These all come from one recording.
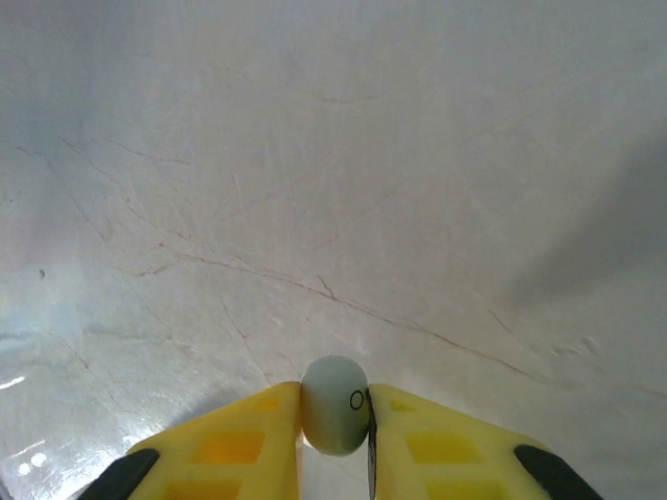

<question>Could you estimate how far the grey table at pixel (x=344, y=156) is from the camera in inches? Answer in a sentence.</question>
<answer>The grey table at pixel (x=344, y=156) has a depth from the camera of 4.3 inches.</answer>
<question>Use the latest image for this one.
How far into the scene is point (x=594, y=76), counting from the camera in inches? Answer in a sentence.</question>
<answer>The photo places point (x=594, y=76) at a depth of 3.1 inches.</answer>
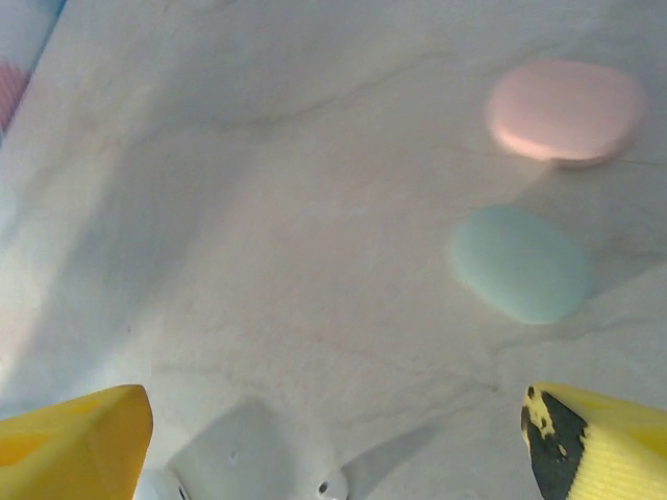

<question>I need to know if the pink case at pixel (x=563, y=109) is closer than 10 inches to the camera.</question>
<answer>yes</answer>
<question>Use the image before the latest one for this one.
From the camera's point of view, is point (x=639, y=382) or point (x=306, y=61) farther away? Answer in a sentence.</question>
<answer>Measured from the camera, the farther of point (x=306, y=61) and point (x=639, y=382) is point (x=306, y=61).</answer>
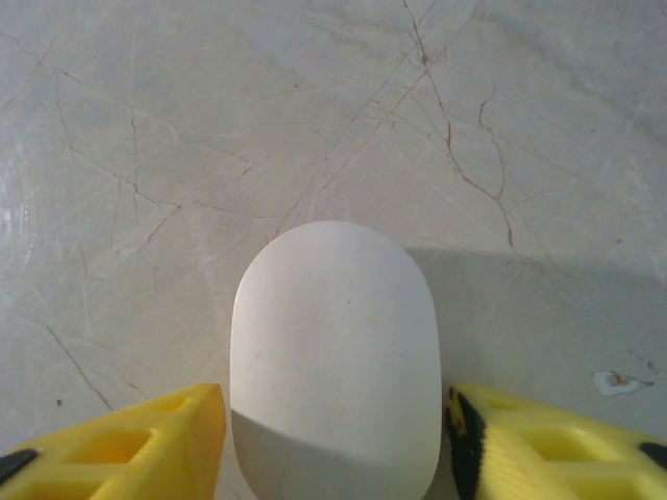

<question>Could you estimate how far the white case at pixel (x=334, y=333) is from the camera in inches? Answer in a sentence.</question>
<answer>The range from the camera to the white case at pixel (x=334, y=333) is 2.9 inches.</answer>
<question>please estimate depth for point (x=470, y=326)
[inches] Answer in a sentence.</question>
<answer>Judging by eye, point (x=470, y=326) is 3.8 inches from the camera.</answer>
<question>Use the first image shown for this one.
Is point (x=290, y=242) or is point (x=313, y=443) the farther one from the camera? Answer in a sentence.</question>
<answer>Of point (x=290, y=242) and point (x=313, y=443), the more remote from the camera is point (x=290, y=242).</answer>
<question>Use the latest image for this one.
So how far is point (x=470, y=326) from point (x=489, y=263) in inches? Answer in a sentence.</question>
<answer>Point (x=489, y=263) lies at a distance from point (x=470, y=326) of about 0.6 inches.</answer>
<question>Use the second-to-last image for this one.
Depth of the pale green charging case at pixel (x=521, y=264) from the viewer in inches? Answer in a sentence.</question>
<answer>The pale green charging case at pixel (x=521, y=264) sits 6.7 inches from the camera.</answer>
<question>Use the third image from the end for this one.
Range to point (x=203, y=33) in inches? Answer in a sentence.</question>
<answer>The distance from the camera to point (x=203, y=33) is 5.1 inches.</answer>
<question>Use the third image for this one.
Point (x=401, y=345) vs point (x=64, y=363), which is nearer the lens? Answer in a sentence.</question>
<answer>Of point (x=64, y=363) and point (x=401, y=345), the one nearer the lens is point (x=401, y=345).</answer>
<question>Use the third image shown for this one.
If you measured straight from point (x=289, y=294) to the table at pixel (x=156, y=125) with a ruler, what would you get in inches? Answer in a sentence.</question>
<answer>From point (x=289, y=294) to the table at pixel (x=156, y=125) it is 2.8 inches.</answer>
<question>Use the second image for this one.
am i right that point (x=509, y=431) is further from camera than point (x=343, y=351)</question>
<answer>no</answer>
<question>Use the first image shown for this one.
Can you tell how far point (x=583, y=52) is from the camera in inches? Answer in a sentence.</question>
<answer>Relative to the camera, point (x=583, y=52) sits at a depth of 3.1 inches.</answer>
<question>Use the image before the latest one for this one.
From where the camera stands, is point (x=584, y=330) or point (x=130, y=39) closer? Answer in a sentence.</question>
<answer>Of point (x=584, y=330) and point (x=130, y=39), the shallower in depth is point (x=584, y=330).</answer>
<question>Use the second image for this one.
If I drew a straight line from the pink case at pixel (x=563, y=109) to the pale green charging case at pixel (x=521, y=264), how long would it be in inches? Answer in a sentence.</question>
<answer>The distance separating the pink case at pixel (x=563, y=109) and the pale green charging case at pixel (x=521, y=264) is roughly 2.8 inches.</answer>
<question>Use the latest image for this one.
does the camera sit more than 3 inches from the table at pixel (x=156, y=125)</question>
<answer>yes</answer>
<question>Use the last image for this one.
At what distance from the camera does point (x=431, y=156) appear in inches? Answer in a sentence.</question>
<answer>Relative to the camera, point (x=431, y=156) sits at a depth of 4.0 inches.</answer>
